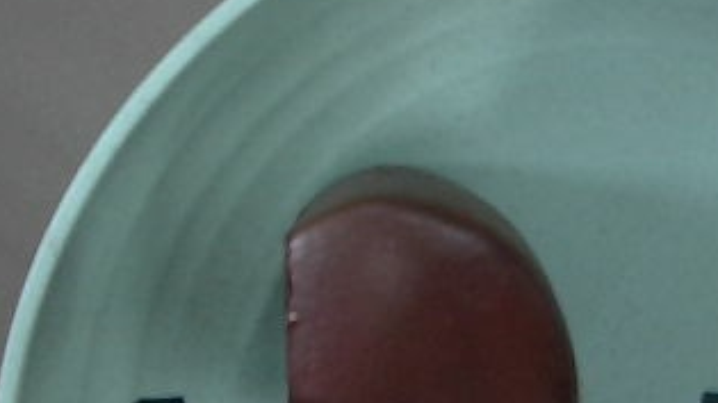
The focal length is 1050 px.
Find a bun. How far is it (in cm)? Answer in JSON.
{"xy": [434, 397], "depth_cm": 15.4}
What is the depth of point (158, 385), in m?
0.18
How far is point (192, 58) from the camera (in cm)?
15.3
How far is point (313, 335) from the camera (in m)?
0.16
